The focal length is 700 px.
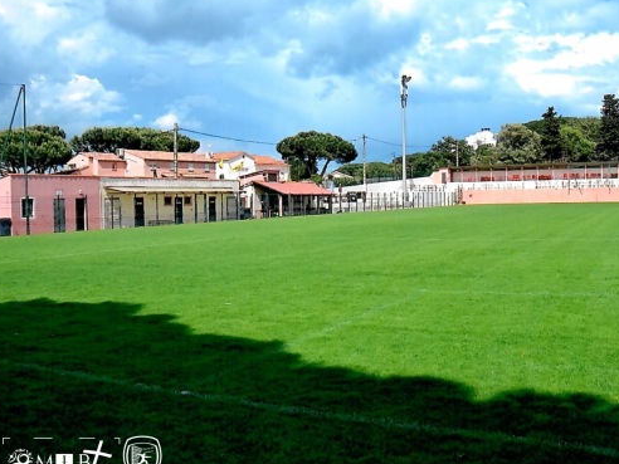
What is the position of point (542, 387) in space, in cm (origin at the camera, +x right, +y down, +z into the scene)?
(193, 129, 583)

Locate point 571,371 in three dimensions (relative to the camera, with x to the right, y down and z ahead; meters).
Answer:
(2.35, 1.25, 6.32)

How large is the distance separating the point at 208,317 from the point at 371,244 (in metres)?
13.0

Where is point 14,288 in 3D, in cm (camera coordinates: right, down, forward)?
(-532, 102, 1253)

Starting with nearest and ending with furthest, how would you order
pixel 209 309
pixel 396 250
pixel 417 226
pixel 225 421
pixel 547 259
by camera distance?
pixel 225 421 < pixel 209 309 < pixel 547 259 < pixel 396 250 < pixel 417 226

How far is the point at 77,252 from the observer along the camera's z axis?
2131cm

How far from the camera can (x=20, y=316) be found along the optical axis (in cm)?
956

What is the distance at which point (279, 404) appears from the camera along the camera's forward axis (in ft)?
17.9

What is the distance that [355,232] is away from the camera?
29367 mm

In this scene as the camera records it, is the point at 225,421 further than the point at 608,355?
No

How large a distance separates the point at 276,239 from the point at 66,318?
53.9 ft

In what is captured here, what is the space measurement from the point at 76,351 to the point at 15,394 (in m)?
1.56

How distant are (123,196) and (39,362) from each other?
45881 mm

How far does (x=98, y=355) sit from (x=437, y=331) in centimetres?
377

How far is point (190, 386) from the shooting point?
5.95 m

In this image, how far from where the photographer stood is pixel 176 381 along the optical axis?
20.1ft

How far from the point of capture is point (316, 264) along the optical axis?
15885 millimetres

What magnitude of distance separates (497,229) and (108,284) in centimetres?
1920

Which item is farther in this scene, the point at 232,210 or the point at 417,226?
the point at 232,210

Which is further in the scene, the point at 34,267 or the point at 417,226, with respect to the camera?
the point at 417,226

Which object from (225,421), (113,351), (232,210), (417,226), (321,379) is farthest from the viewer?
(232,210)

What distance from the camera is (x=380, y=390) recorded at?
19.0 feet

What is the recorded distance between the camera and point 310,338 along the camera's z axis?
782cm
